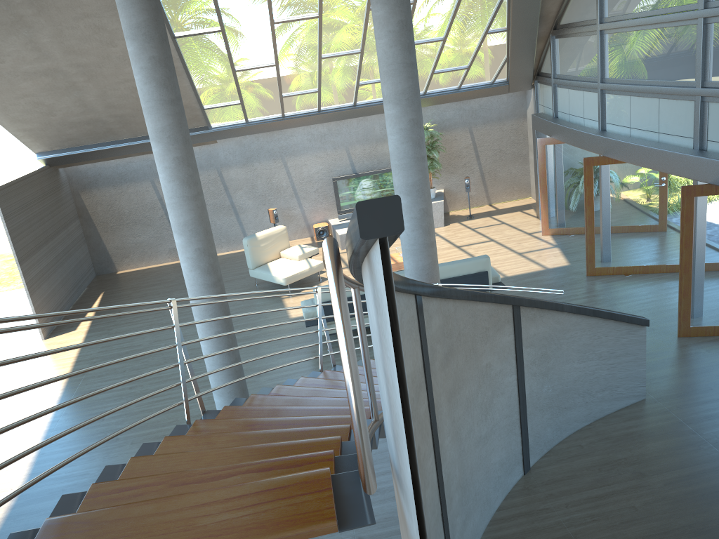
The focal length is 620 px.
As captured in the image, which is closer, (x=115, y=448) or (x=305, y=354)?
(x=115, y=448)

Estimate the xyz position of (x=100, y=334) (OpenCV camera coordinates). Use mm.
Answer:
(-4566, 1146, 10987)

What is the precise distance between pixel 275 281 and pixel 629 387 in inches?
263

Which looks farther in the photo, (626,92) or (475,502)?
(626,92)

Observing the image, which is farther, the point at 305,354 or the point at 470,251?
the point at 470,251

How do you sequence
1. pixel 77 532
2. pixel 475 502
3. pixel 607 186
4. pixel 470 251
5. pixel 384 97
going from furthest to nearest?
pixel 470 251 > pixel 607 186 > pixel 384 97 > pixel 475 502 > pixel 77 532

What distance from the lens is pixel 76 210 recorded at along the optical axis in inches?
556

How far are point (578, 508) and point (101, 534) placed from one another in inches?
179

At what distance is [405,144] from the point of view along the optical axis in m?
6.27

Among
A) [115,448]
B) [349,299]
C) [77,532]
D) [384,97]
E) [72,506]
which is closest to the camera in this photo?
[77,532]

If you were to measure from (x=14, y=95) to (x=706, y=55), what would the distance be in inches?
404

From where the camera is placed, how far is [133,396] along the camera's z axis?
28.2 feet

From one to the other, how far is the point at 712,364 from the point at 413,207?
4.05 m

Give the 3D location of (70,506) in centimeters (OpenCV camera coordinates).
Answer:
(-110, 90, 236)

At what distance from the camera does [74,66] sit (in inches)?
388

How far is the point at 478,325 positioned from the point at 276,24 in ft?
22.3

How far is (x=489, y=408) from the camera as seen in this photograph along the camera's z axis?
5.22 metres

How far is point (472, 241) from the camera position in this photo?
1303 centimetres

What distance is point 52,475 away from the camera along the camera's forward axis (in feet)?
23.1

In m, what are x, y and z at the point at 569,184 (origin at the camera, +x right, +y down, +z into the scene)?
(4.12, -1.67, 12.18)

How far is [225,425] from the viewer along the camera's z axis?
11.3 ft

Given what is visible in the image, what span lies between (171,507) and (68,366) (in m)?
8.83

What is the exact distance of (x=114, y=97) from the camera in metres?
11.0
